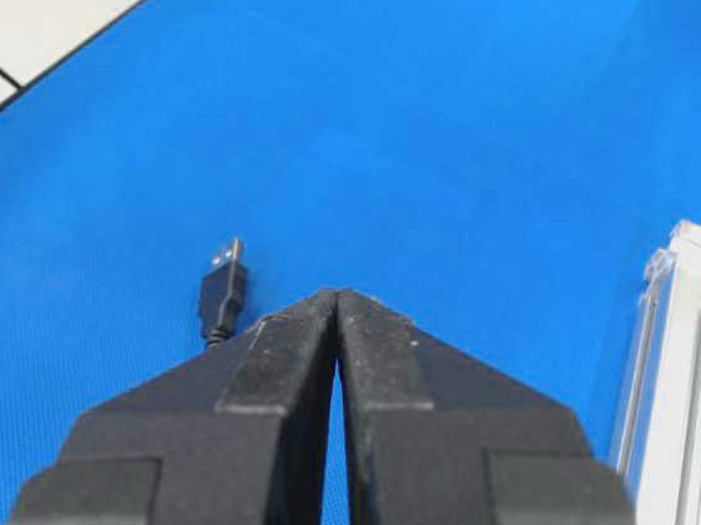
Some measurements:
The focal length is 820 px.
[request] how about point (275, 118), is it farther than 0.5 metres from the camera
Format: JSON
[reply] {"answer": false}
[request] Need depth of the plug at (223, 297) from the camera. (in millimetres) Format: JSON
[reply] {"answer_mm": 273}
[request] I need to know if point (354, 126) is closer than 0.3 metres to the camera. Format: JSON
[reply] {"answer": false}
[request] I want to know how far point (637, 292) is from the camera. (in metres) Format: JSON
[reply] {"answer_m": 0.331}
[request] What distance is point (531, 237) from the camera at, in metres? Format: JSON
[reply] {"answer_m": 0.340}
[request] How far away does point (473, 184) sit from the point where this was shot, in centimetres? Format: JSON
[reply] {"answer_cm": 35.5}
